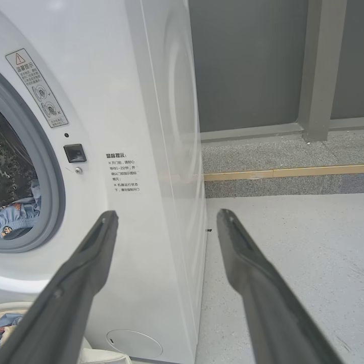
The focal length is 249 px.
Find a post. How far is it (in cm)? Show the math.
Pixel: (318, 71)
Opposite edges: (302, 68), (337, 72)
Apparent size = √((337 − 302)² + (72 − 68)²) = 35 px
Physical size ≈ 13.2 cm
Distance = focal length × physical size / apparent size = 249 × 13.2 / 35 = 93.9 cm
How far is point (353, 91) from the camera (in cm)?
102.7
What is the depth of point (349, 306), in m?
0.56
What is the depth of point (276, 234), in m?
0.80
